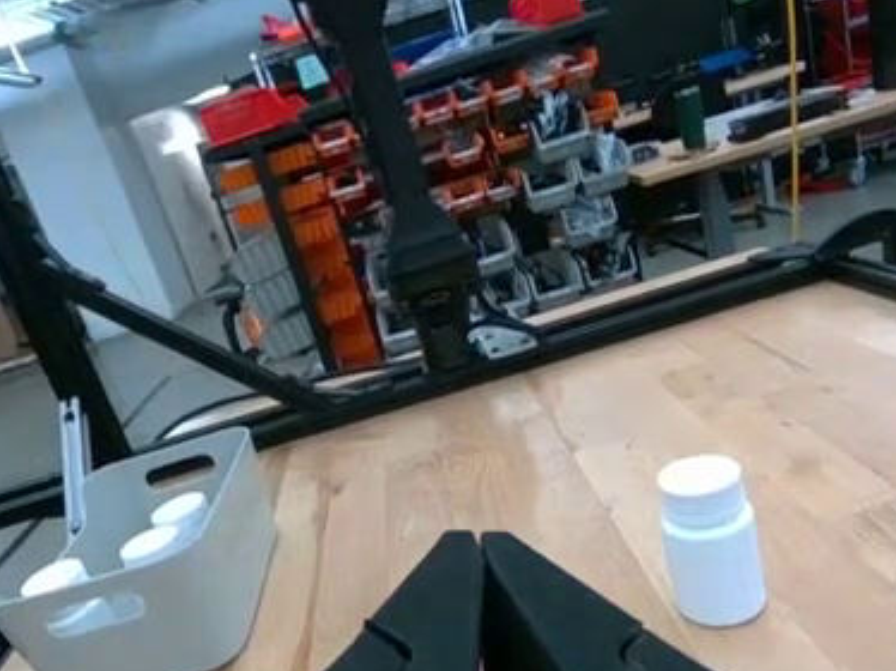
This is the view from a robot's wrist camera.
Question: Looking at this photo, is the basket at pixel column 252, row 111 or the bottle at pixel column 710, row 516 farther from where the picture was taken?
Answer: It would be the basket.

